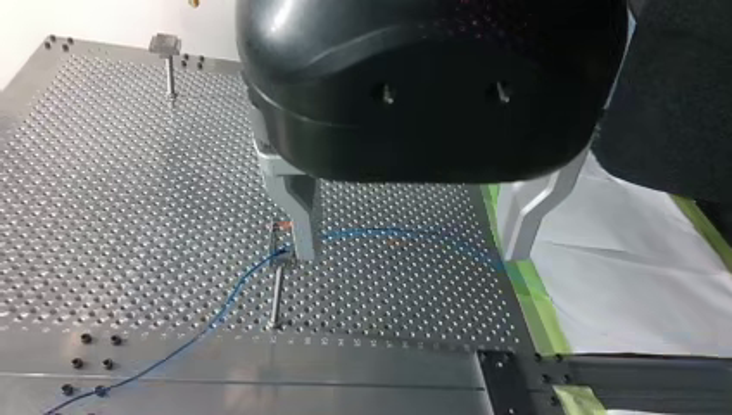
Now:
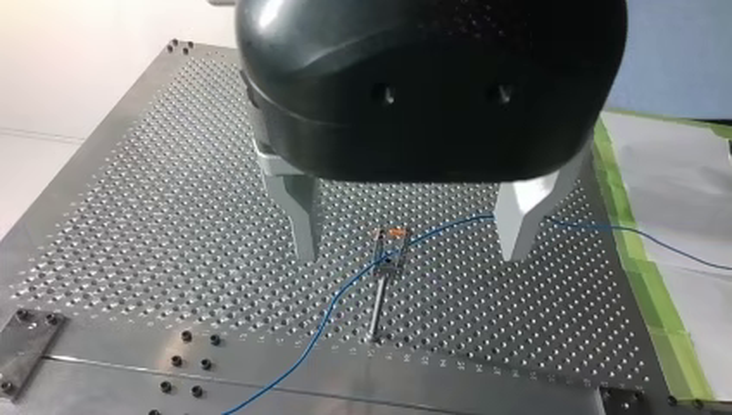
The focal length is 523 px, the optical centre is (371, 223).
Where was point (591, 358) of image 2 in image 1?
[470, 326]
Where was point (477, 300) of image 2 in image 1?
[371, 282]
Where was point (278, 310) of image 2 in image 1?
[179, 307]
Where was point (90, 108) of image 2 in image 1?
out of view
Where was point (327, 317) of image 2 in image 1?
[229, 309]
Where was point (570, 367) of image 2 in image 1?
[452, 335]
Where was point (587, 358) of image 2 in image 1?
[467, 326]
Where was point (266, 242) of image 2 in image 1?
[163, 242]
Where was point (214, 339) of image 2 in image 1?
[115, 339]
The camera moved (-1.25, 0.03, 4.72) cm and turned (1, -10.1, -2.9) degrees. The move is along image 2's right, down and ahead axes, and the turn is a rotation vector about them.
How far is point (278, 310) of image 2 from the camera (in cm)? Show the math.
Match in image 1: (179, 307)
Lens distortion: small
Corrected for the turn = (179, 307) rotated by (-1, 10.1, 2.9) degrees = (274, 305)
Shift in y = 305 - 310 = -5 px, too small to triangulate
Depth ≈ 59.9 cm
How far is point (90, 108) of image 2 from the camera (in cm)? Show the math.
Match in image 1: out of view, so can't triangulate
Depth ≈ 171.9 cm
